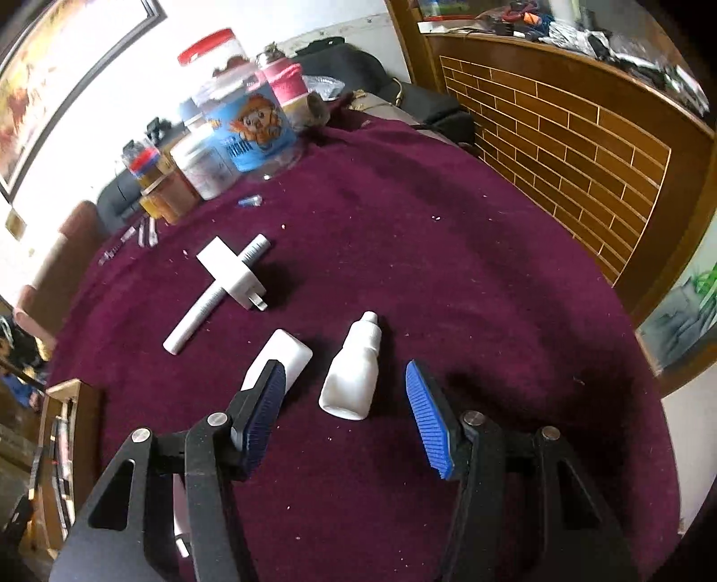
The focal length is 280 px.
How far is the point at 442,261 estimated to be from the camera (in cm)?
18.2

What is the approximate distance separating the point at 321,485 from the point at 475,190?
0.220m

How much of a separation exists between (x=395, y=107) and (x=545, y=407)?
46.4 centimetres

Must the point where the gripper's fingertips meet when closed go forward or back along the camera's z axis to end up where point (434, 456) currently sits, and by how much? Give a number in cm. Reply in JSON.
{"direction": "back", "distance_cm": 5.5}

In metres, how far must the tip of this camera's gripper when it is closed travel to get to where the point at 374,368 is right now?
0.021

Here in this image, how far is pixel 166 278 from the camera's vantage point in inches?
11.87

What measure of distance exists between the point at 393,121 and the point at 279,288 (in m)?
0.259

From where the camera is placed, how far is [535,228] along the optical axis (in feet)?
0.502

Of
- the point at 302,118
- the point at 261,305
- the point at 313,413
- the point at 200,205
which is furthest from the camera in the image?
the point at 200,205

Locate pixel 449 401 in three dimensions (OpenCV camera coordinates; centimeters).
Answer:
(3.5, 3.7, 8.4)

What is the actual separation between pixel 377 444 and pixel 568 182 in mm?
813

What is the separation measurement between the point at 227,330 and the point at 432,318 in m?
0.159

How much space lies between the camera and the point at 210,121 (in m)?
0.271

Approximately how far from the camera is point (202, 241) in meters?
0.314

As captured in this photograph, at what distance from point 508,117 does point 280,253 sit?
2.778 ft

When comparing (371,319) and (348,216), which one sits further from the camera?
(348,216)

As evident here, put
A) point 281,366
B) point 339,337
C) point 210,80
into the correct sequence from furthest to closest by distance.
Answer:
1. point 210,80
2. point 339,337
3. point 281,366

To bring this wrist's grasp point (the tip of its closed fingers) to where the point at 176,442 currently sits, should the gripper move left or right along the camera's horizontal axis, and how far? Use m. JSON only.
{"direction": "left", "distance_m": 0.053}

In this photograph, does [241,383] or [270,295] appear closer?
[241,383]

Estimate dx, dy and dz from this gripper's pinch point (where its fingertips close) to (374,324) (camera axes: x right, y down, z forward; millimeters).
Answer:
(17, -18, 33)

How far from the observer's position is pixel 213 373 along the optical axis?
192 millimetres

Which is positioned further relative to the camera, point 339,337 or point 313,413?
point 339,337

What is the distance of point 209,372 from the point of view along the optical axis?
19.4cm

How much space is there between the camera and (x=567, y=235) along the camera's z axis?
0.147 m

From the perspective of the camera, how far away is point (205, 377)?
0.193 metres

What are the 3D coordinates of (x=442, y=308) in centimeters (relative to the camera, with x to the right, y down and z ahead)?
(6.0, 0.9, 16.4)

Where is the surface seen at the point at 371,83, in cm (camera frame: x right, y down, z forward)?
(13.0, -101.7, 104.8)
